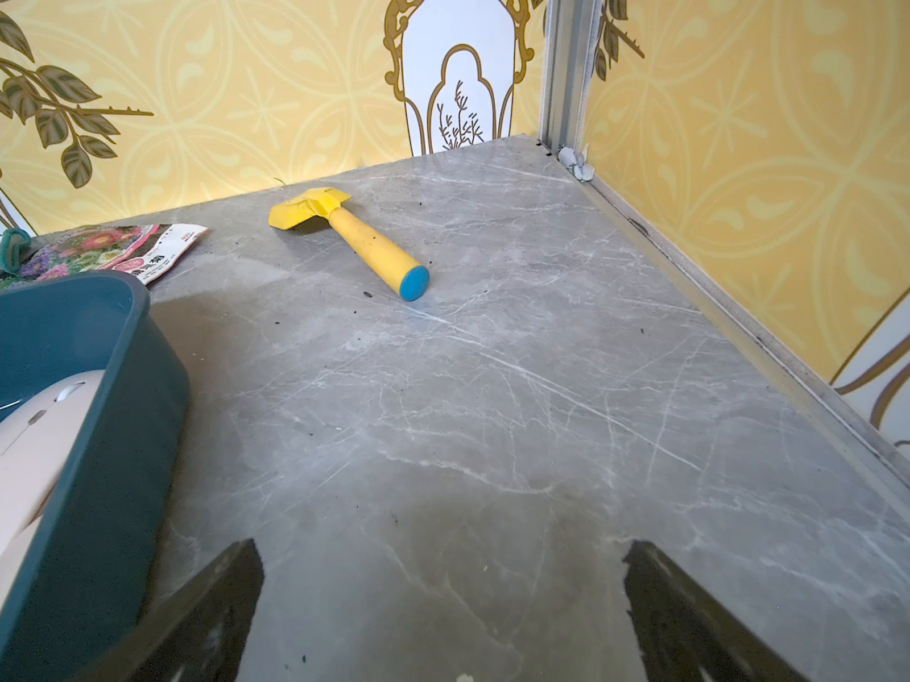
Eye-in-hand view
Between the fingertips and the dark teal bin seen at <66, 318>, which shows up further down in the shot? In the shot, the fingertips appear further down.
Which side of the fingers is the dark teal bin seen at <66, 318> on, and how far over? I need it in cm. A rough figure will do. About 21 cm to the left.
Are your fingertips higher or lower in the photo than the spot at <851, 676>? The fingertips are higher in the photo.
